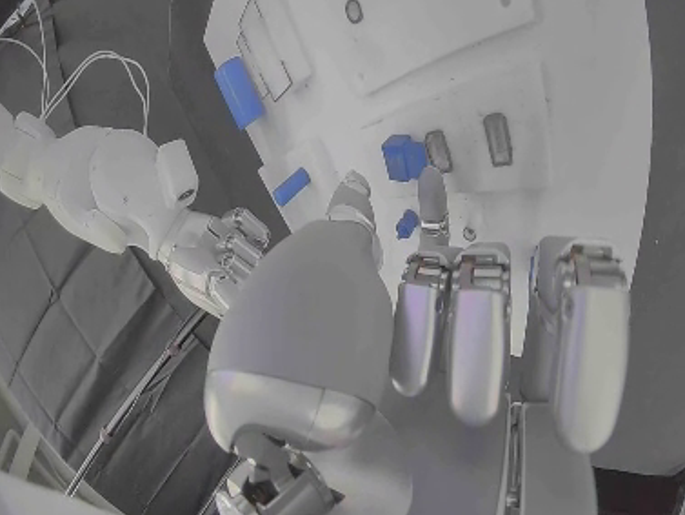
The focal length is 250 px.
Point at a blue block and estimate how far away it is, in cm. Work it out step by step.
Pixel: (242, 97)
Endpoints: (224, 62), (254, 121)
Size in pixels = √((254 - 224)² + (121 - 62)²) = 66 px
Actual size ≈ 6.2 cm
Depth = focal length · actual size / size in pixels = 250 · 6.2 / 66 = 23.5 cm
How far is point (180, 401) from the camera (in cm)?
70.5
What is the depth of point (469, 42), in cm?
10.4
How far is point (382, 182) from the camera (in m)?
0.20
